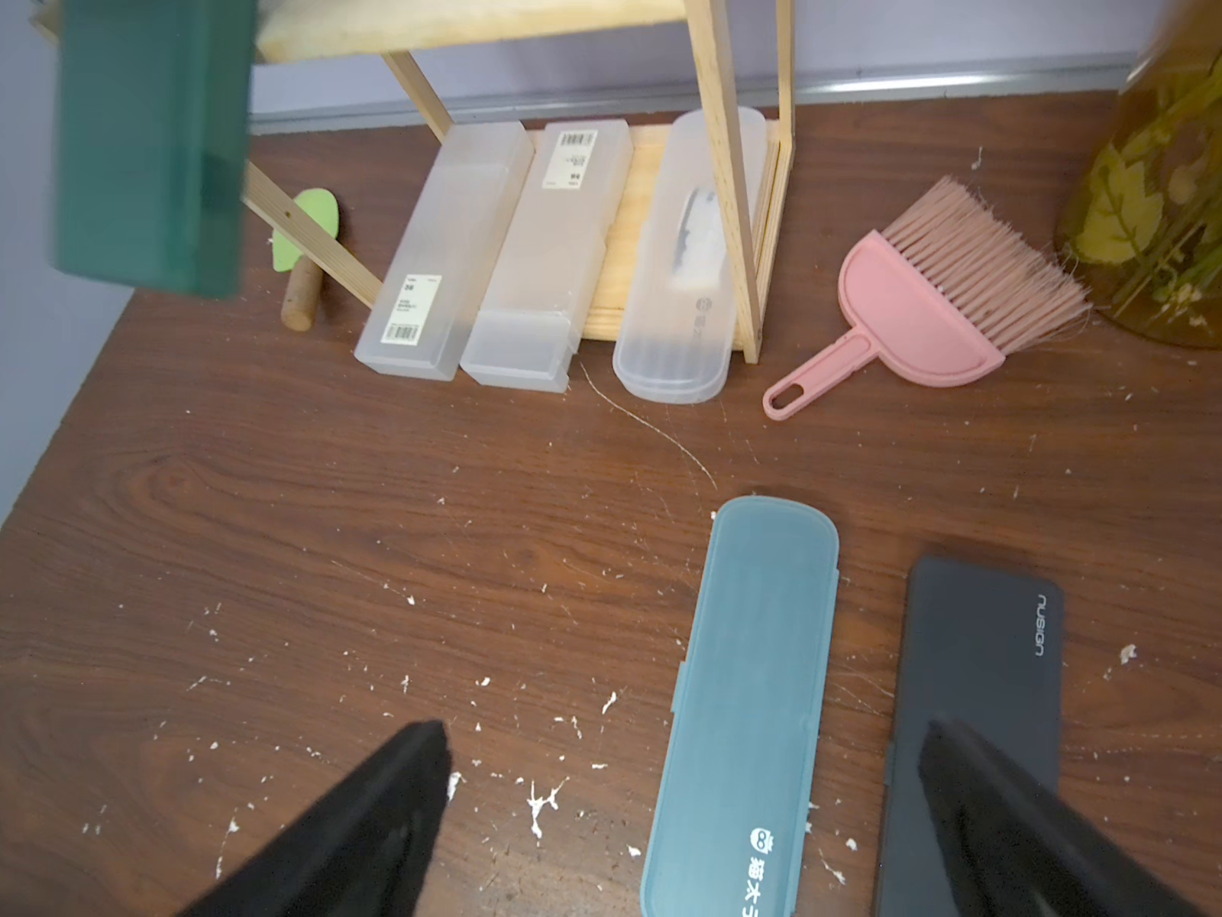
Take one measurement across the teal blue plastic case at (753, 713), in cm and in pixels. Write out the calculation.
True span: about 7.7 cm
Edges: (673, 701), (818, 724)
Span in the image = sqrt((818 - 673)^2 + (724 - 701)^2) = 147 px
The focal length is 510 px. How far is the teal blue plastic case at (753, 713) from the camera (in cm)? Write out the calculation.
Depth = focal length * true span / span in the image = 510 * 7.7 / 147 = 26.7 cm
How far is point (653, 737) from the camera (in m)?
0.297
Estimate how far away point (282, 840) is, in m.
0.066
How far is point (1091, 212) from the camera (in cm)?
30.8
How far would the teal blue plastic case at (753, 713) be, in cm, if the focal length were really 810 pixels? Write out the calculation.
Depth = focal length * true span / span in the image = 810 * 7.7 / 147 = 42.4 cm
